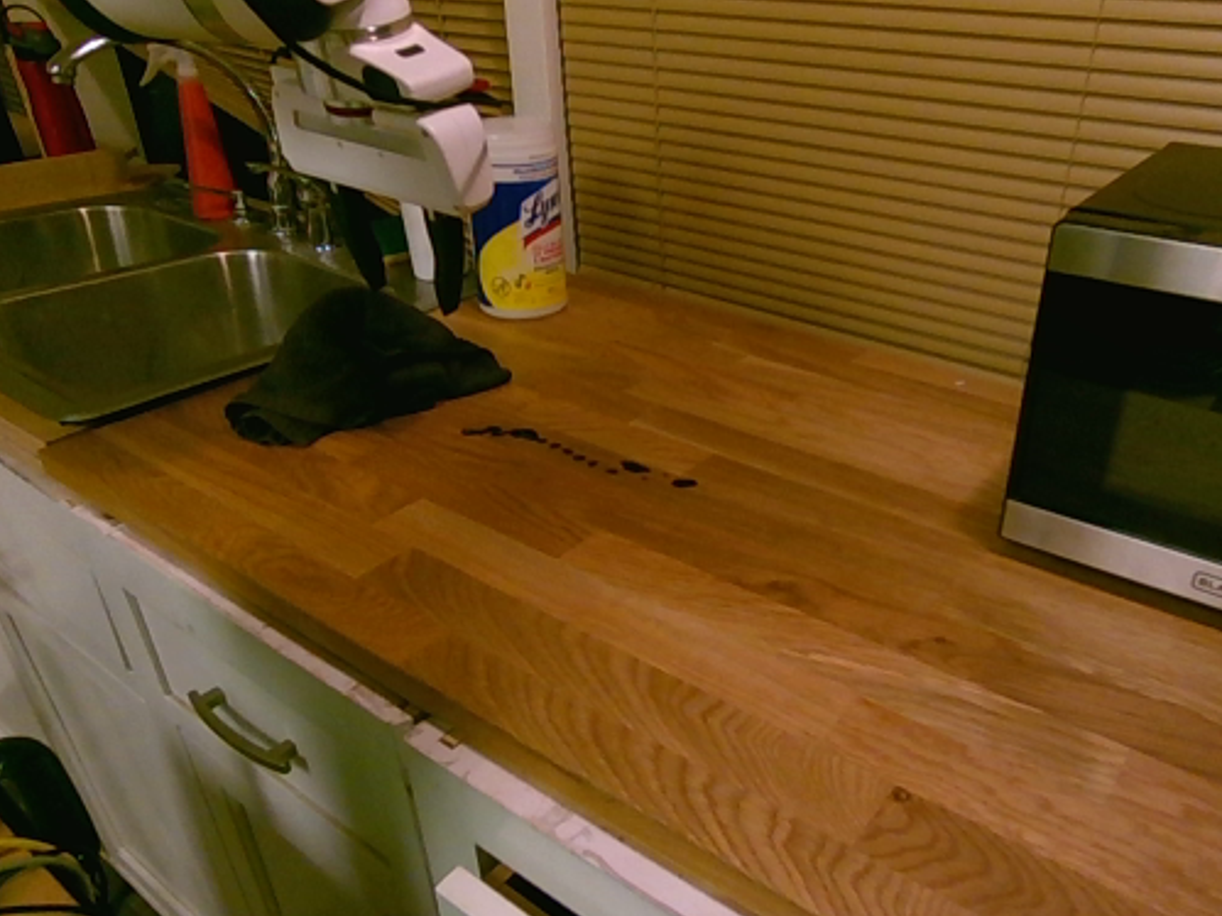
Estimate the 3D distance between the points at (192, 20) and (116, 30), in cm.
6.4
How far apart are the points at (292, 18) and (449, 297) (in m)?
0.246
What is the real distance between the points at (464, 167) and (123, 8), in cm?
21.4
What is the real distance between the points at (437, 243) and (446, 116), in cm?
10.5
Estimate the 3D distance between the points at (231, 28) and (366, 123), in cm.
13.8
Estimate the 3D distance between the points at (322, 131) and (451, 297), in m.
0.154
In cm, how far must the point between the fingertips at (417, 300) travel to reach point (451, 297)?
5.2
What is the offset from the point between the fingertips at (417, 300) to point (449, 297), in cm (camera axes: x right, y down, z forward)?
3.7, 0.6, -3.7
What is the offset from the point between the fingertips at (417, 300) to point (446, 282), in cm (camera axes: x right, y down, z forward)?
3.8, -0.4, -4.8
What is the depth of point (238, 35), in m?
0.581
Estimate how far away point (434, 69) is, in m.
0.658
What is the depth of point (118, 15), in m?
0.582
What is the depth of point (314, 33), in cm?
58.8
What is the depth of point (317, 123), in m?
0.739
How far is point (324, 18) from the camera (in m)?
0.582
